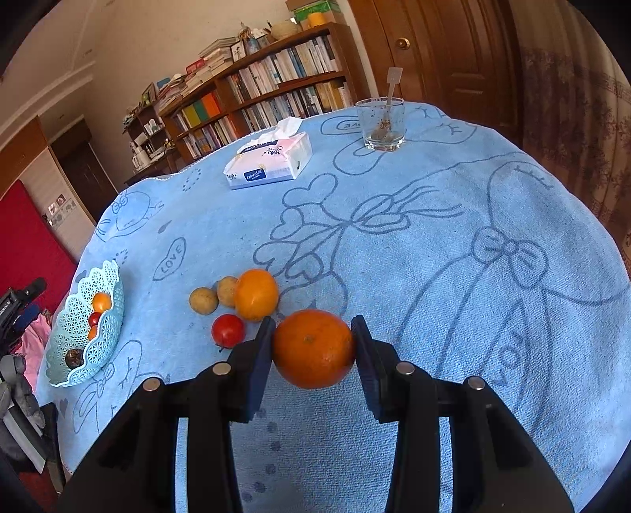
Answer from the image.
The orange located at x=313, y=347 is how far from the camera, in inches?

roughly 3.8 in

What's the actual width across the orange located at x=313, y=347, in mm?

roughly 37 mm

